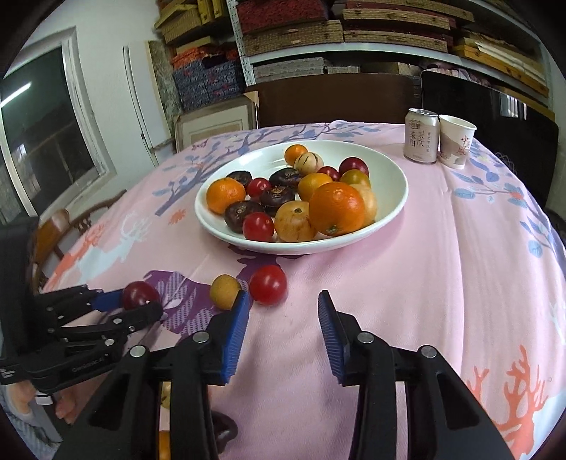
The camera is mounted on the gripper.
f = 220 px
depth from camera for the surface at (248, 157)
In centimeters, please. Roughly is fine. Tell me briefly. From the viewpoint of this photo, the surface at (248, 157) is 33 cm away.
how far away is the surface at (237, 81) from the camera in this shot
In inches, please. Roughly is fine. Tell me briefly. Measured from the camera, the surface at (237, 81) is 41 in away.
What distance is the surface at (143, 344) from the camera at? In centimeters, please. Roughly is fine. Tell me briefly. The surface at (143, 344) appears at a camera distance of 15 cm.
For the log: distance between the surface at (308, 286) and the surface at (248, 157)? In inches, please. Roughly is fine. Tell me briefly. Straight-line distance, the surface at (308, 286) to the surface at (248, 157): 10 in.
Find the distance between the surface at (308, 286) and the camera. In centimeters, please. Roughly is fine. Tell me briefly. The depth of the surface at (308, 286) is 18 cm.
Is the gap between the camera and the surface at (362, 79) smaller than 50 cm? No
